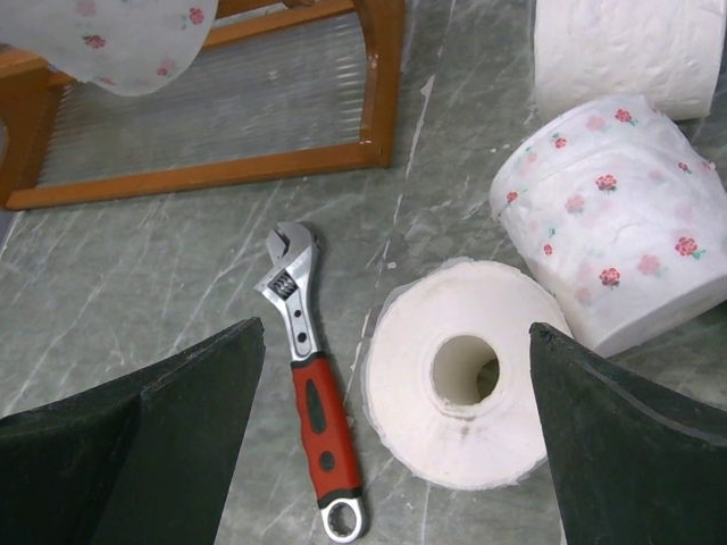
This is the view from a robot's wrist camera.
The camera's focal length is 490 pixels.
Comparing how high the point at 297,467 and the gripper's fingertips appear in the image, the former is lower.
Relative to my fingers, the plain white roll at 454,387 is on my right.
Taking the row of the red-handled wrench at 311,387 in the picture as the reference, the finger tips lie above it.
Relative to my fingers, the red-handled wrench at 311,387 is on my left.
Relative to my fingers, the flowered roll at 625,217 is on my right.
